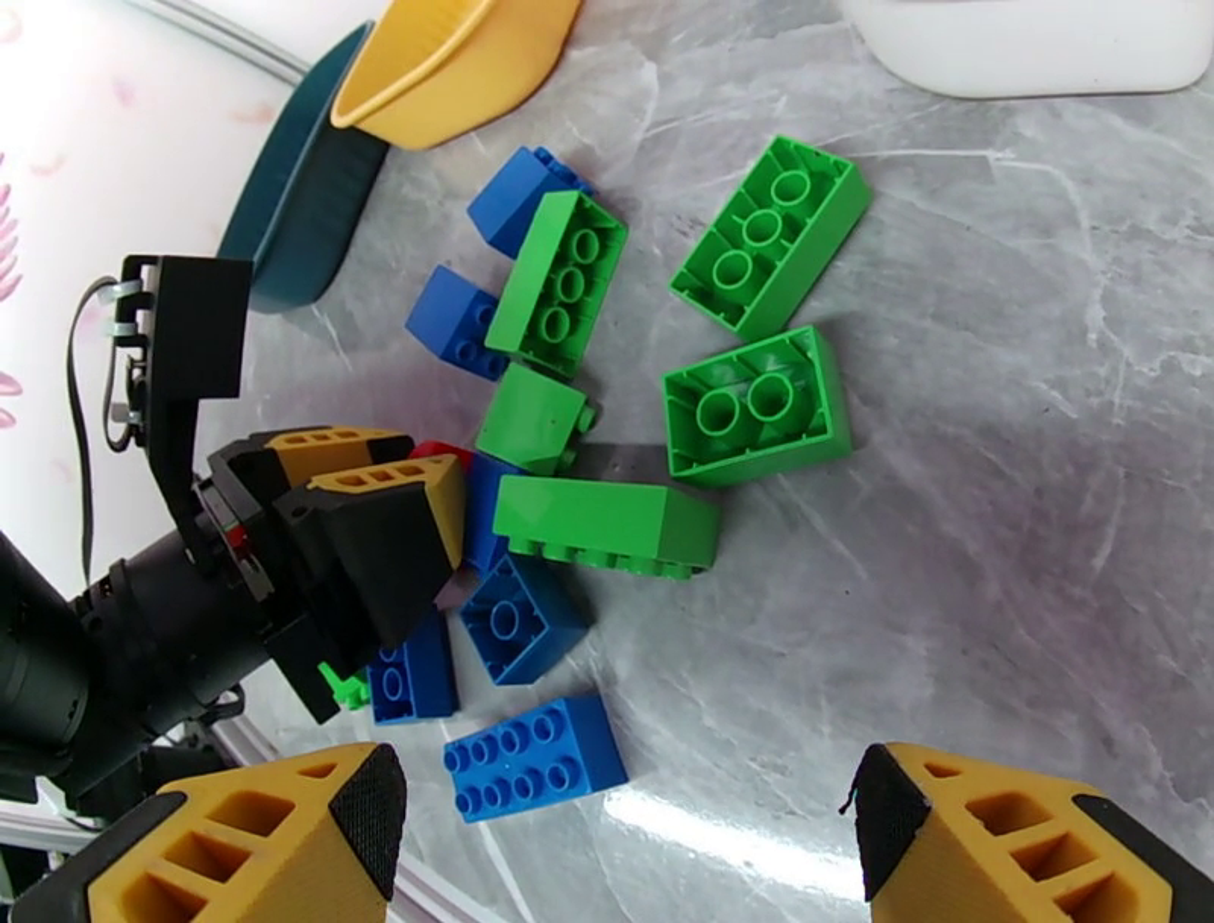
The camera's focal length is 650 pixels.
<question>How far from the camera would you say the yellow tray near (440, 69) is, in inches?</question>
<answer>Around 10.4in.</answer>
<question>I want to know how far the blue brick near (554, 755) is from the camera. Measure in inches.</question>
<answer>Around 7.2in.</answer>
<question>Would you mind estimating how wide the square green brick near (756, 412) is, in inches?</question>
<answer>Around 1.4in.</answer>
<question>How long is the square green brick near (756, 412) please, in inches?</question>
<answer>Around 2.0in.</answer>
